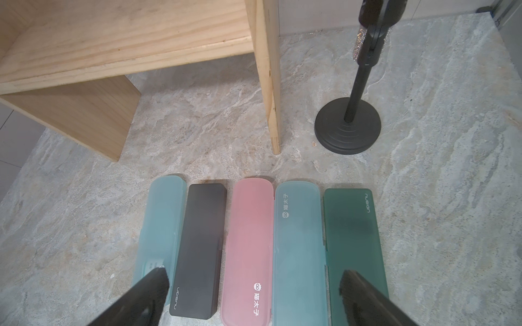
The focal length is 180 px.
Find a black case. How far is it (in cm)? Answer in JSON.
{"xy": [198, 266], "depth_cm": 30.0}
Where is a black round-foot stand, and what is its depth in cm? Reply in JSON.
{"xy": [347, 138], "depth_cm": 32.7}
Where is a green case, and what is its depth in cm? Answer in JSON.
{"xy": [354, 251], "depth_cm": 26.0}
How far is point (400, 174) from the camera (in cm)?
30.3
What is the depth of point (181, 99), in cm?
47.7
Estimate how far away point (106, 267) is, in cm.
35.6
